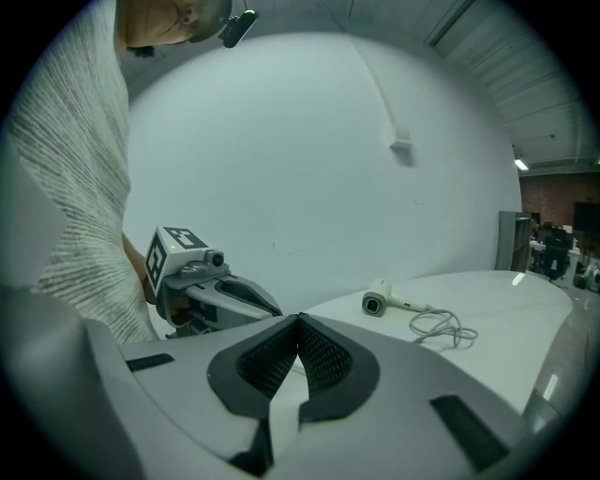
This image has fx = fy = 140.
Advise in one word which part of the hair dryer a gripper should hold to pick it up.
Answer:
handle
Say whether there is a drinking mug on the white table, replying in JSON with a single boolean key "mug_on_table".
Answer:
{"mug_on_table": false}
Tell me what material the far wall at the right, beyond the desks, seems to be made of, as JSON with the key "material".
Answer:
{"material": "brick"}
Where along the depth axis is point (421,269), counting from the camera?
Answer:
50.1 centimeters.
